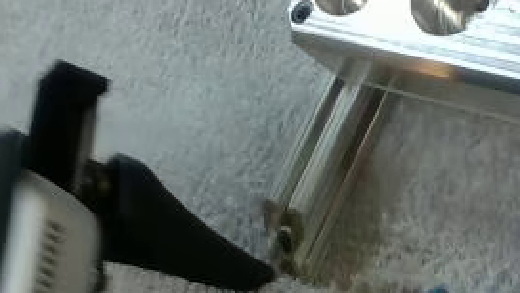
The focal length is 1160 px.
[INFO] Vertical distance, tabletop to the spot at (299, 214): 2.2cm.
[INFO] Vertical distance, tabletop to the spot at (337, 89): 2.2cm.
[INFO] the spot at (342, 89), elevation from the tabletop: 2.2cm.
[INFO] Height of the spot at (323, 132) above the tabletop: 2.2cm.
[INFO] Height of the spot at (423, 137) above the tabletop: 0.0cm.
